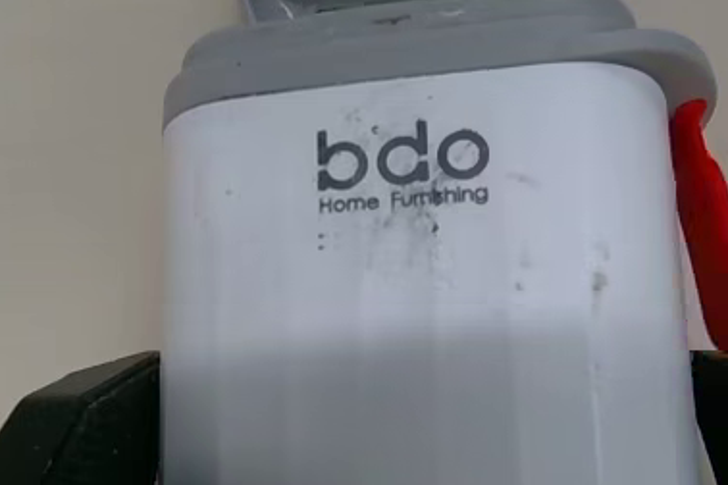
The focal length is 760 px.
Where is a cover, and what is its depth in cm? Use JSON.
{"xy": [413, 31], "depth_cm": 8.7}
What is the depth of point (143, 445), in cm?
8.5
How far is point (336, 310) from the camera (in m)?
0.08
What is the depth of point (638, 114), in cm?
8.6
